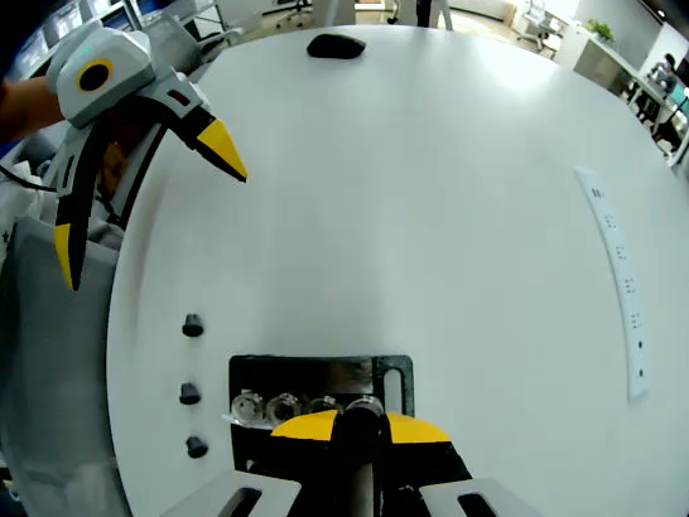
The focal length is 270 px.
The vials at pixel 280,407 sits 127 millimeters from the camera.
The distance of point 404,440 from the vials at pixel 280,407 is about 79 millimeters.
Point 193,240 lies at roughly 229 millimeters from the camera.
